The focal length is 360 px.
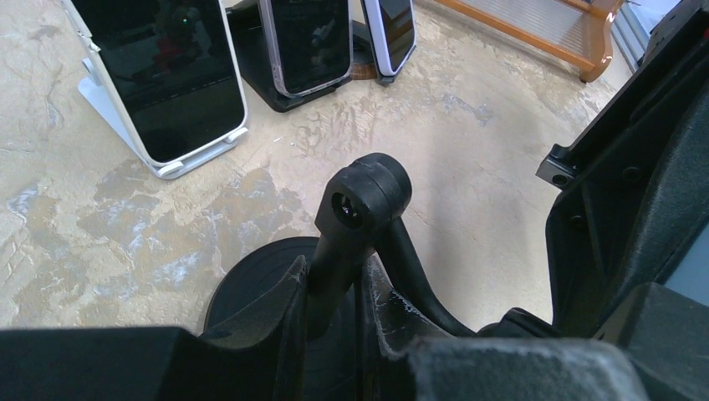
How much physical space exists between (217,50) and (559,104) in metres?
0.373

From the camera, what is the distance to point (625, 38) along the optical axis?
55.2 cm

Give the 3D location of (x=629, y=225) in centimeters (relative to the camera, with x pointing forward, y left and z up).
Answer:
(12.8, -9.8, -0.8)

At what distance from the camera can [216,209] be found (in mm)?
239

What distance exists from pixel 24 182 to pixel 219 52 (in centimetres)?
14.4

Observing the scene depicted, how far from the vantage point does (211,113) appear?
0.760 ft

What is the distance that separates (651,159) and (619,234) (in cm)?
2.8

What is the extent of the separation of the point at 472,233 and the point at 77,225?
266 millimetres

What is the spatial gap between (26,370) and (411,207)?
258 millimetres

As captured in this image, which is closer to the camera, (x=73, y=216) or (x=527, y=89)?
(x=73, y=216)

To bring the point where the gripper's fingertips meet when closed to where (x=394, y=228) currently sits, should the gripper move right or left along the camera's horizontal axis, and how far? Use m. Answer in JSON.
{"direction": "right", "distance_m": 0.017}

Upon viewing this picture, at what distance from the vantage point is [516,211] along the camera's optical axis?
0.305 meters

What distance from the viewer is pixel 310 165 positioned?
27.8cm

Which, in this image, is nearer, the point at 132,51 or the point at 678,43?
the point at 678,43

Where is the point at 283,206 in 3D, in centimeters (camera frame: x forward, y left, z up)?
(25.2, 5.3, -0.2)

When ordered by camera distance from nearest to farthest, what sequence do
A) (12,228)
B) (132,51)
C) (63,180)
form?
(132,51), (12,228), (63,180)

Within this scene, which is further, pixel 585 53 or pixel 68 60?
pixel 585 53

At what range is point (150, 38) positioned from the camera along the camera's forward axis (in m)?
0.185

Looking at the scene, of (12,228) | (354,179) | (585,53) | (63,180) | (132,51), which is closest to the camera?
(354,179)

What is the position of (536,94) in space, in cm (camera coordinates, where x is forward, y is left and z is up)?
(41.0, -20.3, 12.5)

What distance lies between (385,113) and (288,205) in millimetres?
137

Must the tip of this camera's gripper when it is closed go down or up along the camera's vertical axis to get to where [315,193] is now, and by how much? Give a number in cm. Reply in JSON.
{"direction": "up", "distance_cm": 3.3}

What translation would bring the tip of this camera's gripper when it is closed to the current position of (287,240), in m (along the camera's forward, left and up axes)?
(0.082, 0.039, 0.002)

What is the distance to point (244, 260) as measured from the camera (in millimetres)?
215

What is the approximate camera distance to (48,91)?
10.09 inches

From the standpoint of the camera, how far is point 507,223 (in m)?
0.295

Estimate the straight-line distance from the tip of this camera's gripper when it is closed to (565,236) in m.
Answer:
0.095
